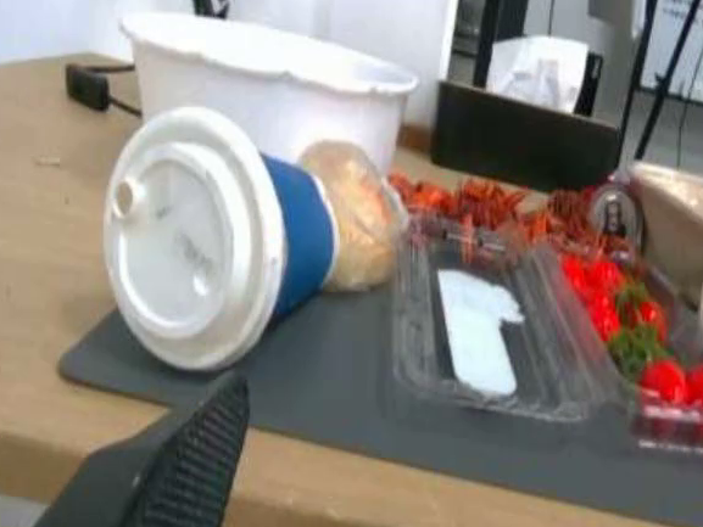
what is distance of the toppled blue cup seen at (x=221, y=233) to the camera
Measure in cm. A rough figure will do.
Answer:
Around 26 cm.
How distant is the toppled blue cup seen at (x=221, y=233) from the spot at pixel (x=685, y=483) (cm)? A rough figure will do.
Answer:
23 cm
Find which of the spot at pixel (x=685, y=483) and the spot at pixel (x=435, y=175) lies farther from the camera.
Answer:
The spot at pixel (x=435, y=175) is farther.
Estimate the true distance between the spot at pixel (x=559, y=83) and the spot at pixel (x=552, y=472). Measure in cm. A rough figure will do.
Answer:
My estimate is 55 cm.
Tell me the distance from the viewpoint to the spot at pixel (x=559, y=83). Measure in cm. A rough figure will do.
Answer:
Approximately 72 cm.
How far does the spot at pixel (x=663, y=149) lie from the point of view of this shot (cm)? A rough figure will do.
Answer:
Looks like 261 cm.
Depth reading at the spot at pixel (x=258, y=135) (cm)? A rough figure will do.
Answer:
About 40 cm.
